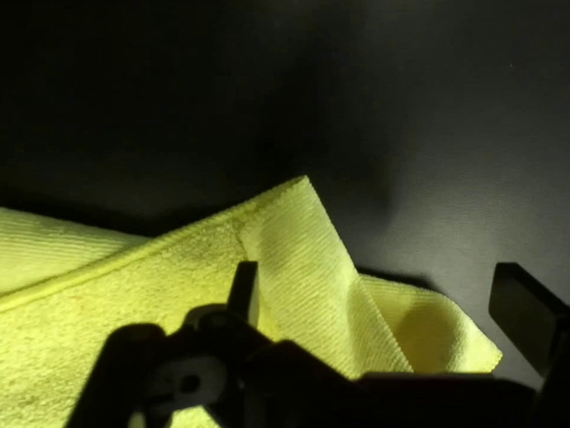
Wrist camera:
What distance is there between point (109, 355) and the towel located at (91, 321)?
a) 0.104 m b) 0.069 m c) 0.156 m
a
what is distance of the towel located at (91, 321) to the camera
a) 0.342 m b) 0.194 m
b
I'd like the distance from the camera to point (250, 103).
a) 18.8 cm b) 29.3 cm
a
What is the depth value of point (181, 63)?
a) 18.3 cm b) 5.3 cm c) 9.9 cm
a
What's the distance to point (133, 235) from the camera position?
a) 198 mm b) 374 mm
a
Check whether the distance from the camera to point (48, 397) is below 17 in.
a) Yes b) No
a
